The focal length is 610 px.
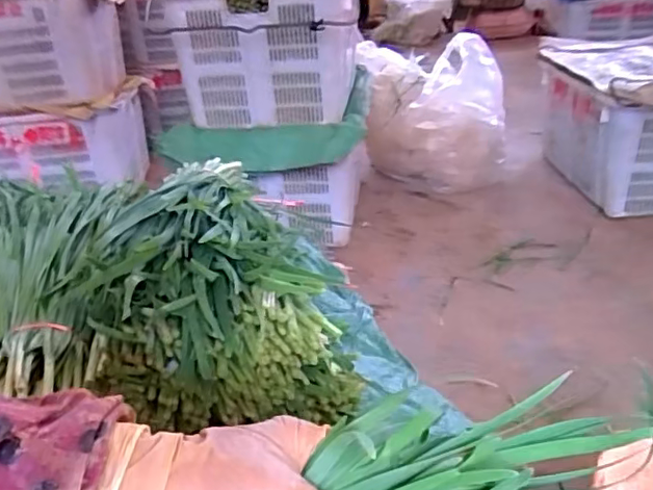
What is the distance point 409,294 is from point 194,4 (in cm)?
80.3

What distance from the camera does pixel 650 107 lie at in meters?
1.404

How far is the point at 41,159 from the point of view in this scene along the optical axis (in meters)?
1.793

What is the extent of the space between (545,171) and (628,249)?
0.471m

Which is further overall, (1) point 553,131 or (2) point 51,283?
(1) point 553,131

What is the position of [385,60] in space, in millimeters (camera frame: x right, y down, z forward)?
(178, -557, 1839)

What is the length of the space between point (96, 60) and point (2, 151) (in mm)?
378

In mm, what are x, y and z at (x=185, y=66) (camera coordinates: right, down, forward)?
(-325, -413, 1408)

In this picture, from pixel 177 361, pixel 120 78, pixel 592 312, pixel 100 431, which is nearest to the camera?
pixel 100 431

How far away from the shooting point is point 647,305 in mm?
1274

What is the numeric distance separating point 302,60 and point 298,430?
3.885ft

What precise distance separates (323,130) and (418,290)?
0.439 m

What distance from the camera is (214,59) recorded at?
1393mm

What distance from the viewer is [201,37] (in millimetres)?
1344

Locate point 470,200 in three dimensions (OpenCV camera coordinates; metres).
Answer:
(0.427, -0.132, 1.794)

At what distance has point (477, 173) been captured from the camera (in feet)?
5.975

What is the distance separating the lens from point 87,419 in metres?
0.265

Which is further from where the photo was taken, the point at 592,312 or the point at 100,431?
the point at 592,312

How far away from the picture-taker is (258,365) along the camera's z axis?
0.499 meters

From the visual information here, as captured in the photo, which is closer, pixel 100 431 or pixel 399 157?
pixel 100 431

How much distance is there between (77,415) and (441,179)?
64.87 inches

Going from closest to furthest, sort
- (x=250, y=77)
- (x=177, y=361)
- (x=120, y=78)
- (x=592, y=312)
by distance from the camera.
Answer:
(x=177, y=361)
(x=592, y=312)
(x=250, y=77)
(x=120, y=78)

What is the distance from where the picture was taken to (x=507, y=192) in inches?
71.17
